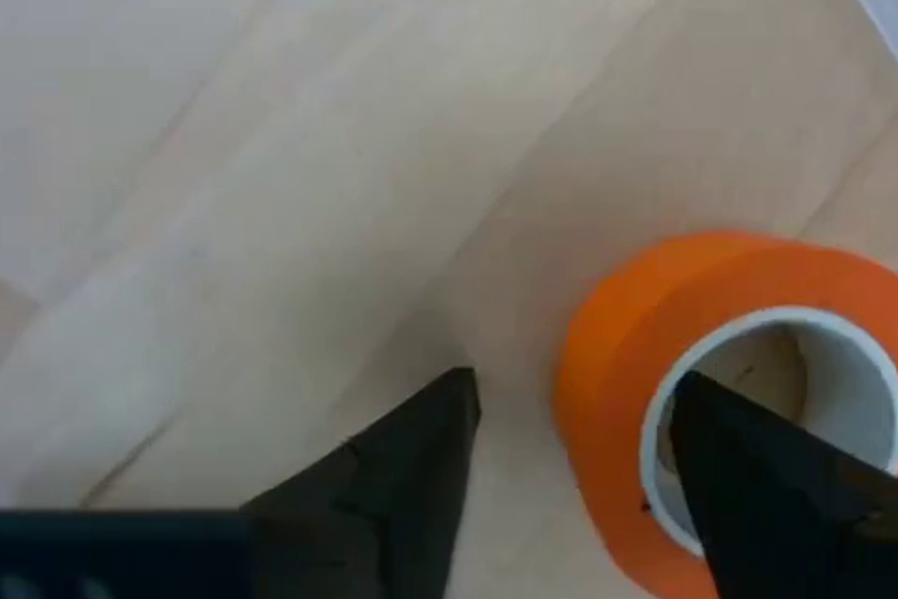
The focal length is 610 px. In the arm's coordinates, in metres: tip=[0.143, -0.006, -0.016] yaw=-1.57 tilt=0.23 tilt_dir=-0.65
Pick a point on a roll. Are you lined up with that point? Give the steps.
Roll: at (717, 286)
Spot straight below the gripper: (569, 394)
Error right in the picture ≈ 0.017 m
Error up in the picture ≈ 0.022 m
Picture right, in the arm's axes = (cos(yaw), sin(yaw)) = (cos(-1.57), sin(-1.57)) = (0.001, -1.000)
Picture up, in the arm's axes = (-sin(yaw), cos(yaw)) = (1.000, 0.001)
Move = error right × picture right + error up × picture up = 0.017 × (0.001, -1.000) + 0.022 × (1.000, 0.001) = (0.022, -0.017) m
Goal = tip + move = (0.143, -0.006) + (0.022, -0.017) = (0.165, -0.023) m
Distance to move = √(0.022² + (-0.017)²) = 0.028 m
Lined up (within 0.02 m)? 0.028 ≥ 0.02, so no
